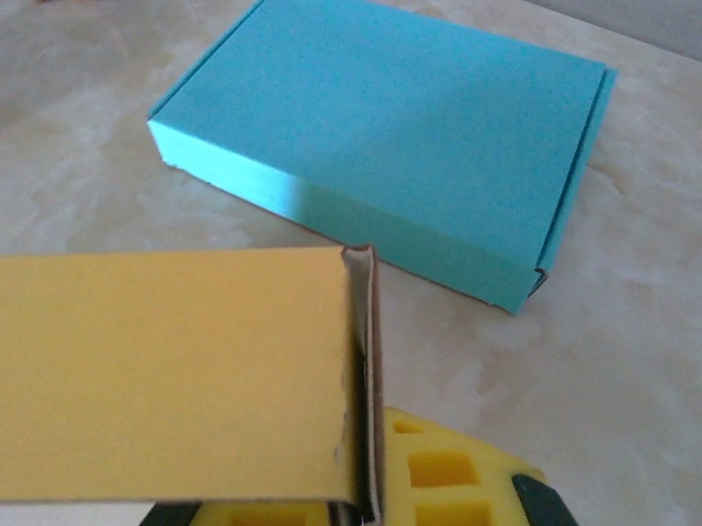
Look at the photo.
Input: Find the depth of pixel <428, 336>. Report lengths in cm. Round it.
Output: 18 centimetres
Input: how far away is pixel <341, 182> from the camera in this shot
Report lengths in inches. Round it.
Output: 7 inches
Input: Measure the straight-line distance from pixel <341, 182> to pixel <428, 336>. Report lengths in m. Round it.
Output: 0.08 metres
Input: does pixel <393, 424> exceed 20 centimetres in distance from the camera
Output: no
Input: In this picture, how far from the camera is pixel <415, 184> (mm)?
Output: 184 millimetres
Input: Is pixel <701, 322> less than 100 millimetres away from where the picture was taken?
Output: no
